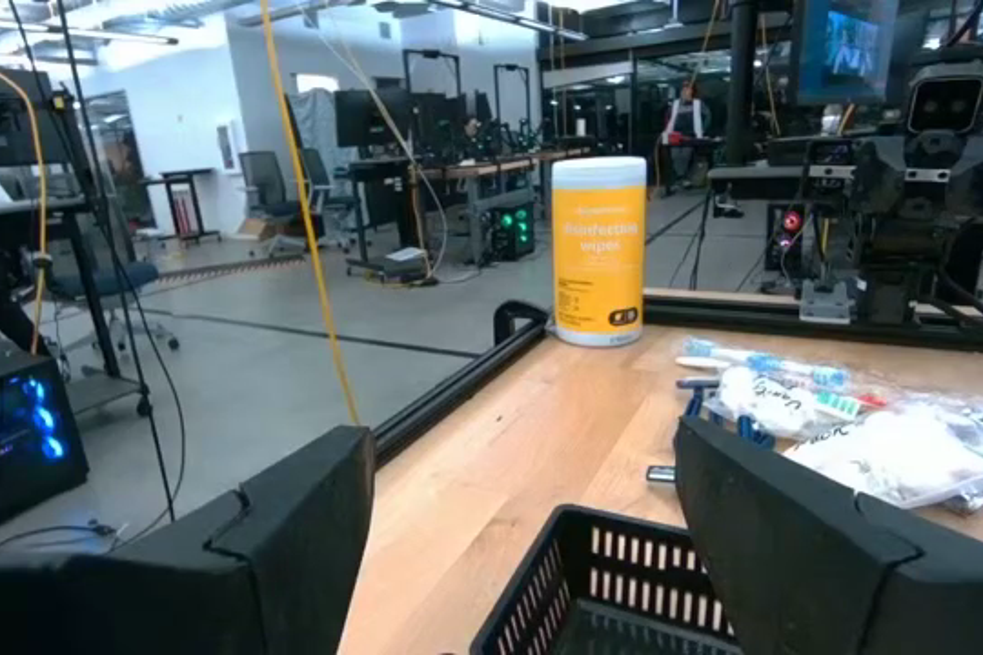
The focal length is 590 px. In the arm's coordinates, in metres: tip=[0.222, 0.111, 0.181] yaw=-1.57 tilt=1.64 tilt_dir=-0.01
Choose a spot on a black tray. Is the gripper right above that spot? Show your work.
Black tray: pixel (607, 594)
Spot straight below the gripper: below the picture
Offset right in the picture ≈ 0.047 m
Offset up in the picture ≈ 0.162 m
Picture right, in the arm's axes = (cos(yaw), sin(yaw)) = (cos(-1.57), sin(-1.57)) = (0.001, -1.000)
Picture up, in the arm's axes = (-sin(yaw), cos(yaw)) = (1.000, 0.001)
Move = offset right × picture right + offset up × picture up = 0.047 × (0.001, -1.000) + 0.162 × (1.000, 0.001) = (0.162, -0.047) m
Goal = tip + move = (0.222, 0.111) + (0.162, -0.047) = (0.384, 0.064) m
Distance to move = √(0.162² + (-0.047)²) = 0.169 m
Lined up (within 0.02 m)? 0.169 ≥ 0.02, so no
